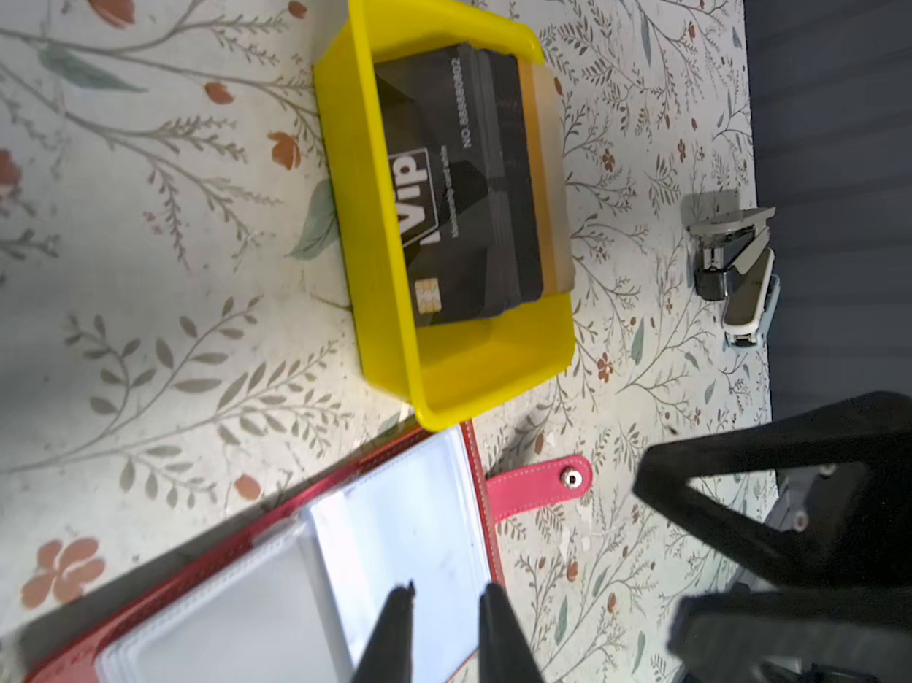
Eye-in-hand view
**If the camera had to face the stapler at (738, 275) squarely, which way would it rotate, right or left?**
right

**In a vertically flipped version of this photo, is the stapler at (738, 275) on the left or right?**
right

